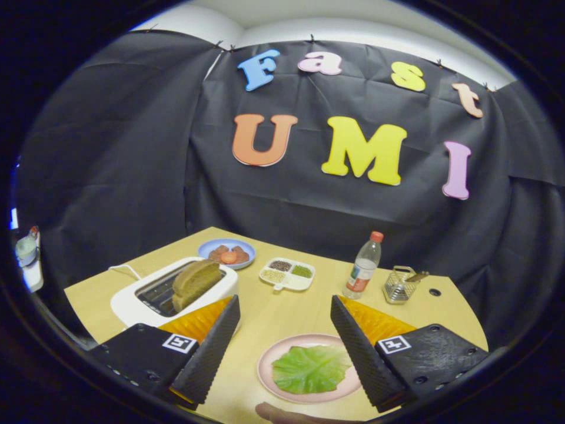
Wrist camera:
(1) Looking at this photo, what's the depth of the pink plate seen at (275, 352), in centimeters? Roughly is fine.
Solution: 25 cm.
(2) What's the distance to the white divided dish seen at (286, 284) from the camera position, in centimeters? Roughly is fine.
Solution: 51 cm.
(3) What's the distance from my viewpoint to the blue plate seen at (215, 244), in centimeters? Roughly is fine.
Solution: 68 cm.
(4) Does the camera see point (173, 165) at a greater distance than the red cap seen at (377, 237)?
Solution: Yep.
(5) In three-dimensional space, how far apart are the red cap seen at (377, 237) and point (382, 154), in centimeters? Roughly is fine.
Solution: 50 cm.
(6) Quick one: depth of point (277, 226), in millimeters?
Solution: 885 mm.
